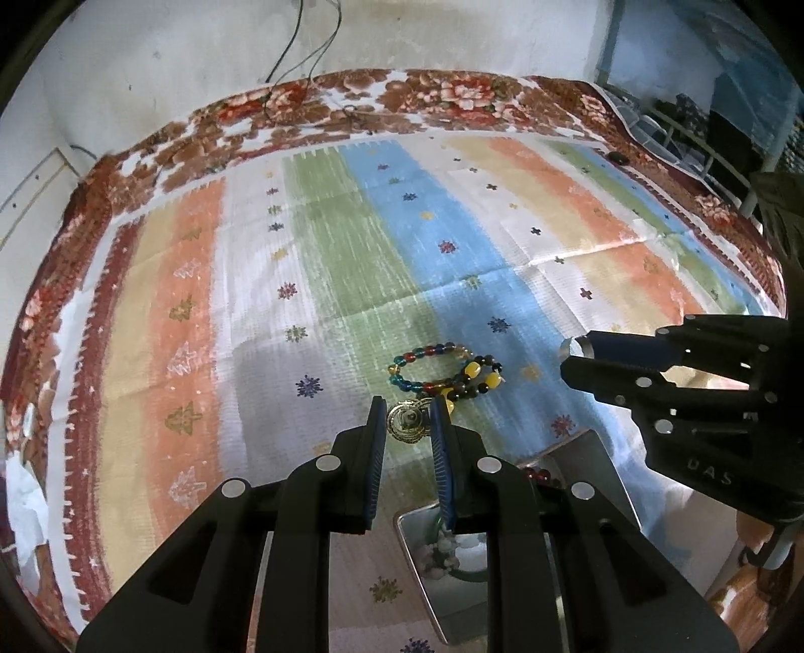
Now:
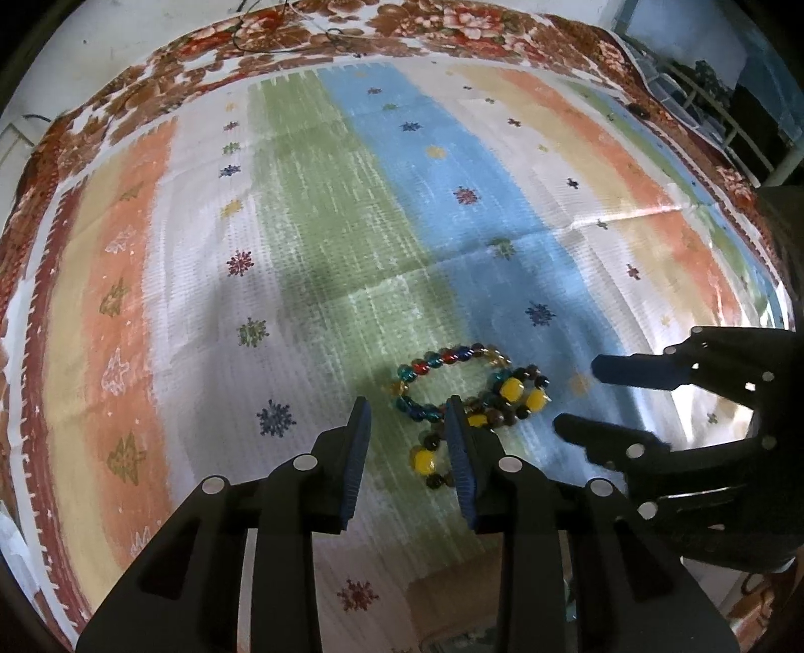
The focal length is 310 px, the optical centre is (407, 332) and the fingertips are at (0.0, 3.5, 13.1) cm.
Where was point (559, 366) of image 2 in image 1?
[514, 360]
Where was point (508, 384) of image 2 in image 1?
[469, 366]
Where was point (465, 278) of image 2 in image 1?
[443, 302]
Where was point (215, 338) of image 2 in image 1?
[268, 337]
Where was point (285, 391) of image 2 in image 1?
[316, 371]
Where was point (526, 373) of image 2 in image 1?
[483, 360]
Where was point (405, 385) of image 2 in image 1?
[398, 368]
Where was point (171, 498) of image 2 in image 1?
[219, 442]
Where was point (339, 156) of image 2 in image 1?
[357, 220]
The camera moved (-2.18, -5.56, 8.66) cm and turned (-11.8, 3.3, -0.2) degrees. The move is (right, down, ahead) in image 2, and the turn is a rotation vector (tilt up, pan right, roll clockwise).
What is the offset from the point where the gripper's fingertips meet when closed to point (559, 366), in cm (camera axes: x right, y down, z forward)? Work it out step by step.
Match in image 1: (514, 360)
Lens distortion: small
Corrected for the turn = (514, 360) rotated by (11.8, -3.3, 0.2) degrees = (495, 296)
Disparity in y = 296 − 366 = -70 px
Pixels from centre = 296 − 332 = -36 px
Depth = (focal length × move down − pixels from centre × move ahead) ÷ disparity = (310 × (-5.56) − (-36) × 8.66) ÷ (-70) = (-1723.6 − (-311.76)) ÷ (-70) = -1411.84 ÷ (-70) = 20.2 cm
Right of the camera ≈ 10.9 cm
Down from the camera ≈ 2.4 cm
From the fingertips = (right, down, depth) − fingertips = (10.9, 2.4, 20.2) − (0.0, 3.5, 13.1) = (10.9, -1.1, 7.1) cm
Between the fingers? no
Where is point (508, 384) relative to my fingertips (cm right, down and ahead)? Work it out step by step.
Match in image 1: (469, 366)
Lens distortion: small
Corrected for the turn = (469, 366) rotated by (11.8, -3.3, 0.2) degrees = (450, 302)
Disparity in y = 302 − 384 = -82 px
Pixels from centre = 302 − 332 = -30 px
Depth = (focal length × move down − pixels from centre × move ahead) ÷ disparity = (310 × (-5.56) − (-30) × 8.66) ÷ (-82) = (-1723.6 − (-259.8)) ÷ (-82) = -1463.8 ÷ (-82) = 17.9 cm
Right of the camera ≈ 6.1 cm
Down from the camera ≈ 3.1 cm
From the fingertips = (right, down, depth) − fingertips = (6.1, 3.1, 17.9) − (0.0, 3.5, 13.1) = (6.1, -0.4, 4.8) cm
Between the fingers? no
